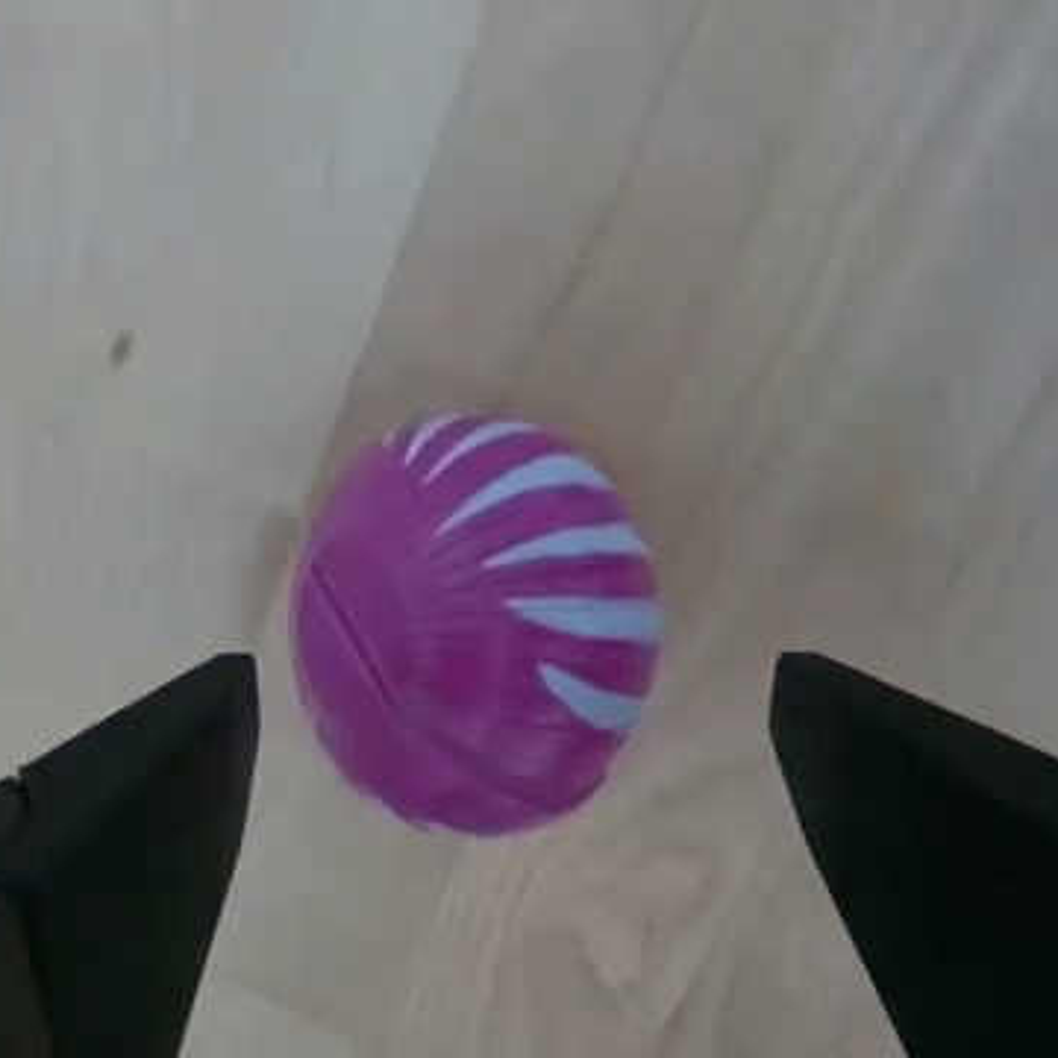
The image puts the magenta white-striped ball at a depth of 4.4 inches.
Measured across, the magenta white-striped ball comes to 1.8 inches.
